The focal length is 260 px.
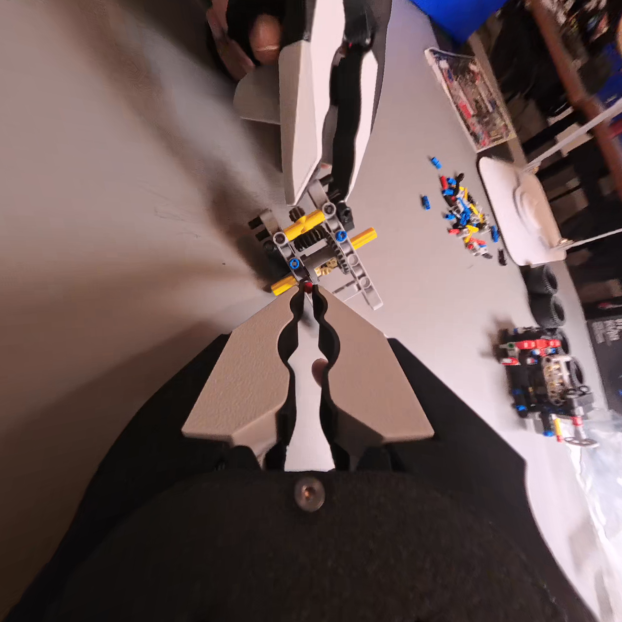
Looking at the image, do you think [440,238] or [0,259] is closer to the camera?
[0,259]

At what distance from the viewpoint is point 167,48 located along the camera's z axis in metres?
0.174

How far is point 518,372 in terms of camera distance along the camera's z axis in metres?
0.280

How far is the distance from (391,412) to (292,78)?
0.143 meters

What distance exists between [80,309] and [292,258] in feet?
0.344

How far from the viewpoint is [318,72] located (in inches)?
4.72

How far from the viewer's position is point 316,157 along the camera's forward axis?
5.13 inches

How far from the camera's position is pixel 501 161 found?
1.396 ft

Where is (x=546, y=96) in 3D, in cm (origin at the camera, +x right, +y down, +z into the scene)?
(117.2, -107.0, 129.9)

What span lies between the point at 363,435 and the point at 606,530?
402mm

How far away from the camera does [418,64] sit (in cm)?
35.5

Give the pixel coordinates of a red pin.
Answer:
(308,286)

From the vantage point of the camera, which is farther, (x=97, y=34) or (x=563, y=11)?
(x=563, y=11)

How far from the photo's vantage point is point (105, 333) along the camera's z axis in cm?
12.3

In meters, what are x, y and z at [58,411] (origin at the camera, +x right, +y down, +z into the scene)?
(-0.105, 0.042, 0.109)

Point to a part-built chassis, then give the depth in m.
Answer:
[545,380], 0.268 m

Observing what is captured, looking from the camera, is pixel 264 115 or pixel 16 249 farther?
pixel 264 115

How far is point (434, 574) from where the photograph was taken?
0.133 feet

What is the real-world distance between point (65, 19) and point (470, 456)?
0.276 m
